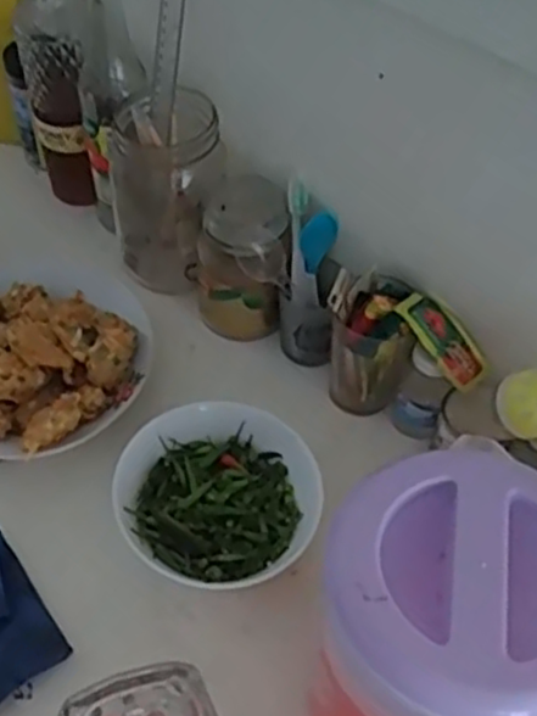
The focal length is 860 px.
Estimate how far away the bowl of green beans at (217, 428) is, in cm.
62.9
